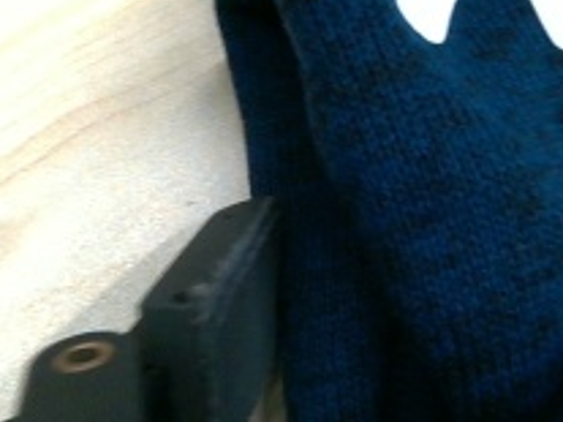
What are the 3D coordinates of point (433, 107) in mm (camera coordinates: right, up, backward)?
(21, 14, -80)

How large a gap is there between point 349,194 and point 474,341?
26 millimetres

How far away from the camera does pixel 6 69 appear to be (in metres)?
0.127

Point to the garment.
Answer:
[529,151]

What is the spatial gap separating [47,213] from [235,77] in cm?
4.3

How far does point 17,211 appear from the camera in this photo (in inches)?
4.63

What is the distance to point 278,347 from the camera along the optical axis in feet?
0.301

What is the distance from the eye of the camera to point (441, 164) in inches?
3.07

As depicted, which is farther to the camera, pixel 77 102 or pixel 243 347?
pixel 77 102

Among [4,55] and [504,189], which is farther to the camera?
[4,55]

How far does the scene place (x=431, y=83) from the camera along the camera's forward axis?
0.081 metres

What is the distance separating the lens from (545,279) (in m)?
0.076

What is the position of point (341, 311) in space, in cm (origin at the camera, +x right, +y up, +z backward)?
(0.9, -1.5, -9.0)

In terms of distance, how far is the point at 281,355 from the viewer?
0.301 feet

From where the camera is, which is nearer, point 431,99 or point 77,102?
point 431,99

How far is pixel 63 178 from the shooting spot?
120 millimetres
